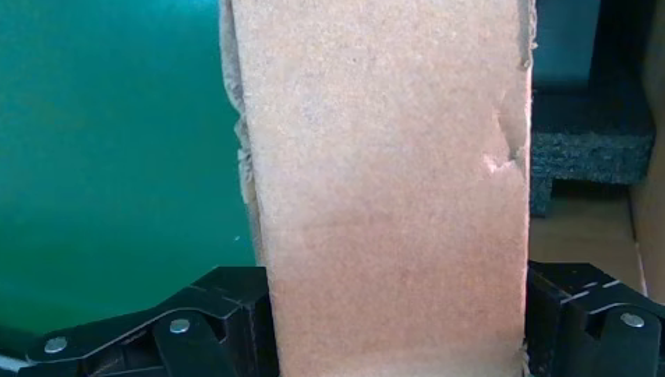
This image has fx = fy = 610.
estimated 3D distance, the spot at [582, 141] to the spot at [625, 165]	3.8 cm
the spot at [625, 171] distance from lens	46.8 cm
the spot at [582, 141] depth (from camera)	47.3 cm
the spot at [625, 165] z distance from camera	46.6 cm
